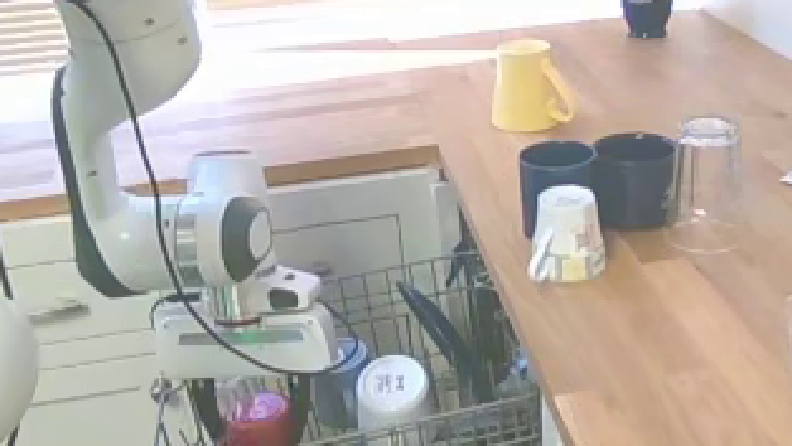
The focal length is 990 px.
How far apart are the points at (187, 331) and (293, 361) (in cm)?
12.4
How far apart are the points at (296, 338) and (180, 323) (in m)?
0.13
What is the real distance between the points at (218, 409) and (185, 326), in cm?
10.7
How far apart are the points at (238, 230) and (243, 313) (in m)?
0.14
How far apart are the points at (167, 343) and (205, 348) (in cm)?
4.3
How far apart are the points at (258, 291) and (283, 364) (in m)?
0.09
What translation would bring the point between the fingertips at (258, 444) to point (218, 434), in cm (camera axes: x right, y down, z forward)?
-4.3, -1.4, -1.1
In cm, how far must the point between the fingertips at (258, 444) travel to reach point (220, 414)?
5.6
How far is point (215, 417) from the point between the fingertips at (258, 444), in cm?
5.9
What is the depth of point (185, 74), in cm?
85.0
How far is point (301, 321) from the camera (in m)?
1.08
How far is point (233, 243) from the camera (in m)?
0.96
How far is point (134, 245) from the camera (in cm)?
95.6
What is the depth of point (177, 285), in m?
0.98
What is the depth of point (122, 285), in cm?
97.3
